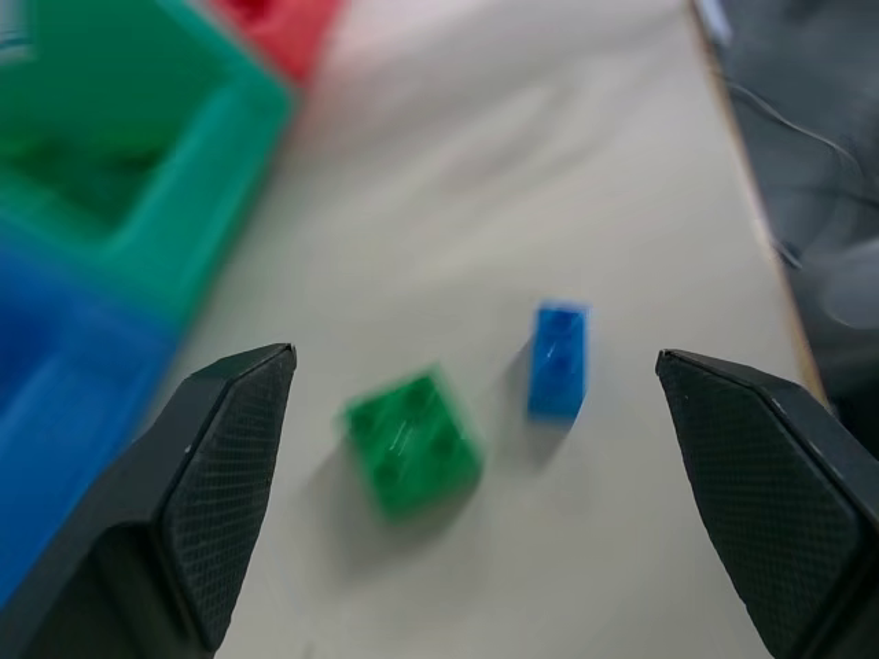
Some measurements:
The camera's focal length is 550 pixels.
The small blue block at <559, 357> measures 17 mm across.
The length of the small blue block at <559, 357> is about 38 mm.
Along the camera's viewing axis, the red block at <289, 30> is 250 mm out.
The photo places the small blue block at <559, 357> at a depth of 169 mm.
